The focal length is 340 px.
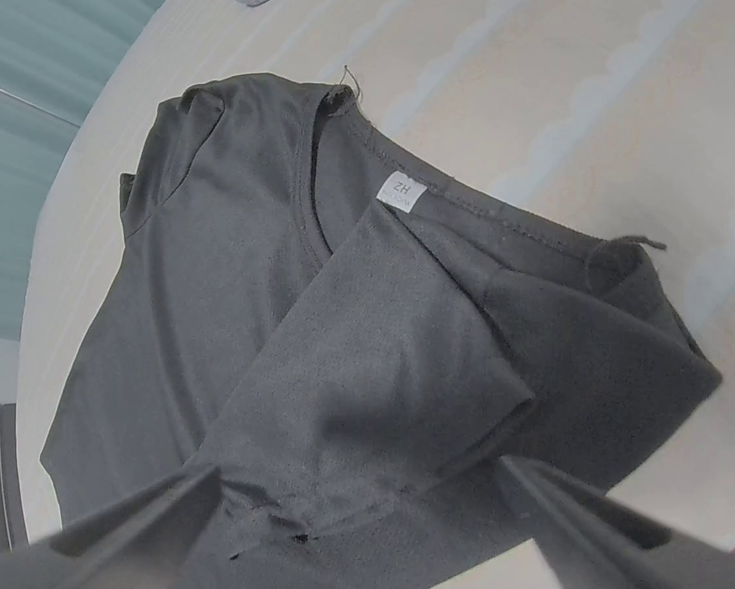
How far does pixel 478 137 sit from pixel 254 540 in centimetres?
21.1

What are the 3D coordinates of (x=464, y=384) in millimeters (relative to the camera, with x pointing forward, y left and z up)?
(110, -33, -30)

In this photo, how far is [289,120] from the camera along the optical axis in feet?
0.634

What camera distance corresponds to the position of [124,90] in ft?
1.925

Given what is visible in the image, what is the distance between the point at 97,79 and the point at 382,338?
1.659 meters

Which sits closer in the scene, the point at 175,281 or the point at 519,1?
the point at 519,1

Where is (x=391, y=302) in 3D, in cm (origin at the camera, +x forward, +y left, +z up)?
(13.7, -1.0, -0.3)

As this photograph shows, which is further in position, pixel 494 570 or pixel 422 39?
pixel 422 39

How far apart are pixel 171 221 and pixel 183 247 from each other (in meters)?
0.040

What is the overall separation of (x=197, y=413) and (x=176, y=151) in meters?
0.233

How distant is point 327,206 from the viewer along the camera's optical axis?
0.559ft

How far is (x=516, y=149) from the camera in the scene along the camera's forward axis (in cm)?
13.0

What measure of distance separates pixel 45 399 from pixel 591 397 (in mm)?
748

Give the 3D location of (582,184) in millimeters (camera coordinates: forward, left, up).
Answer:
(113, -81, 41)

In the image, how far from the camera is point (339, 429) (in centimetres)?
12.8

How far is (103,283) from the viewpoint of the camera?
334 mm

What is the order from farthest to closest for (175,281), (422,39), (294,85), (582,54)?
(175,281) > (294,85) > (422,39) > (582,54)

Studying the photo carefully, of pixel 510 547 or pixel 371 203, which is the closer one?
pixel 510 547

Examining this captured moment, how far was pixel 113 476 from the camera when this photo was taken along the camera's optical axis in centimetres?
23.8

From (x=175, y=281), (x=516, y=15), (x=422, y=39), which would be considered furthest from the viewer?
(x=175, y=281)

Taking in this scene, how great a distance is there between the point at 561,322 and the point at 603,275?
0.021m

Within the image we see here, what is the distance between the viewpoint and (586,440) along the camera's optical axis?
0.298 feet

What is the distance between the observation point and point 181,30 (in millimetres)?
454
